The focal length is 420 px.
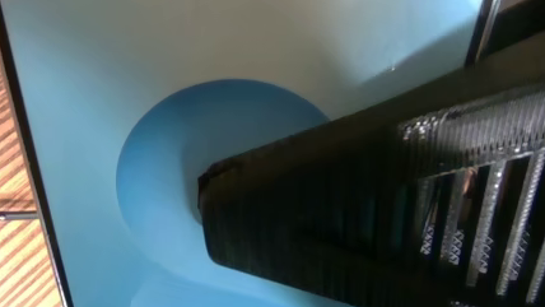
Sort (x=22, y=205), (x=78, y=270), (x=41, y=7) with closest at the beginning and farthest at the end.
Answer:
1. (x=41, y=7)
2. (x=78, y=270)
3. (x=22, y=205)

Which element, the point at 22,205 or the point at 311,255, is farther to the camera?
the point at 22,205

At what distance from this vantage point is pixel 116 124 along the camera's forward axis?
0.204 ft

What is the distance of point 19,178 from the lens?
6.38 inches

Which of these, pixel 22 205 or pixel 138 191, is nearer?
pixel 138 191

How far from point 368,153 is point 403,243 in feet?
0.050

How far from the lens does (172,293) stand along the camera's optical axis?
78 millimetres

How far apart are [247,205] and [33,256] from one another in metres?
0.165

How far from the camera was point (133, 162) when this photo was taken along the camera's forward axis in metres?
0.066

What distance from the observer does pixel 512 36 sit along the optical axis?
3.00 inches

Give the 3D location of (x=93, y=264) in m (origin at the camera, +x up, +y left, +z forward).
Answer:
(-0.021, 0.034, 0.075)

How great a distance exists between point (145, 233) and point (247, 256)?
2.1 cm

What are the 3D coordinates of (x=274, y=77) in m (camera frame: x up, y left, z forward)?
(0.011, 0.000, 0.061)

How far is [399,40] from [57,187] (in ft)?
0.197

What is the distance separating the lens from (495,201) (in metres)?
0.058

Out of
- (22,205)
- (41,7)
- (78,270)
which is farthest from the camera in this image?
(22,205)

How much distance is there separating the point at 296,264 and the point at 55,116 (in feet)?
0.145

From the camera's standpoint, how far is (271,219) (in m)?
0.065

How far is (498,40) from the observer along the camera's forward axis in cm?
7.7

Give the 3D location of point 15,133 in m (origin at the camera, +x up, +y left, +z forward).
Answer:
(0.008, 0.101, 0.154)

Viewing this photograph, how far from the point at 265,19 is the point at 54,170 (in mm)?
42

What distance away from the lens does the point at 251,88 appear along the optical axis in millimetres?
61

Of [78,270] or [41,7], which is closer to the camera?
[41,7]
